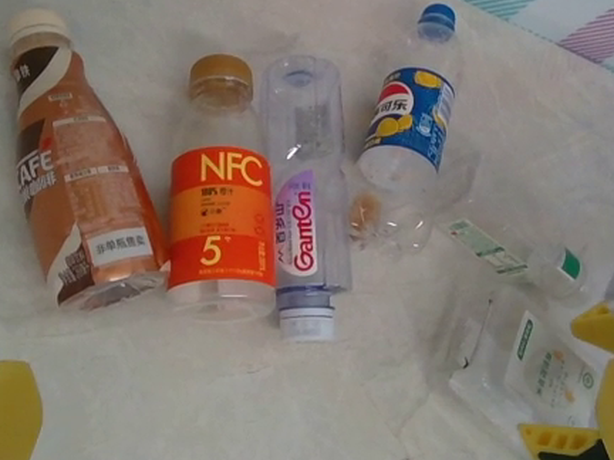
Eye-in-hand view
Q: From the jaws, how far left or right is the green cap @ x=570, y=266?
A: right: 20.8 cm
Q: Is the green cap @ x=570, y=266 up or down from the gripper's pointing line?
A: down
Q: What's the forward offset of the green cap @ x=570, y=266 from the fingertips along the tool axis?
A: roughly 30.3 cm
